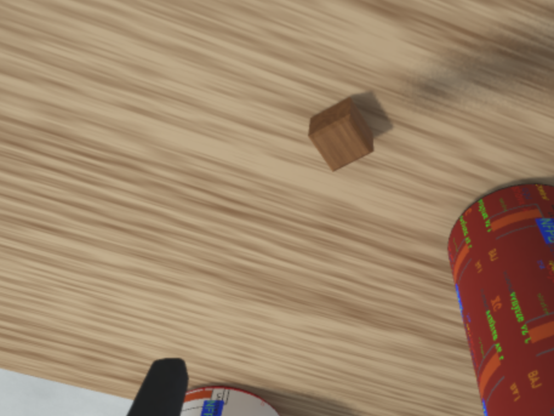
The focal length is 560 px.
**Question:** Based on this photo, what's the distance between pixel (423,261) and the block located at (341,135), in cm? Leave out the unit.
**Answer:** 9

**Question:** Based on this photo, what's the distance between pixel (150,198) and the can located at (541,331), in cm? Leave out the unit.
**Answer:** 17

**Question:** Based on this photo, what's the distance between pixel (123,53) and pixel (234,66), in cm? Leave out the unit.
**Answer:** 4

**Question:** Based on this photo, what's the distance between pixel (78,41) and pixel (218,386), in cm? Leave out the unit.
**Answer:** 21

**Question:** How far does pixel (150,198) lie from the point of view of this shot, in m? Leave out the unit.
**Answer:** 0.26

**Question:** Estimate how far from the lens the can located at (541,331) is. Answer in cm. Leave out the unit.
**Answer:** 17

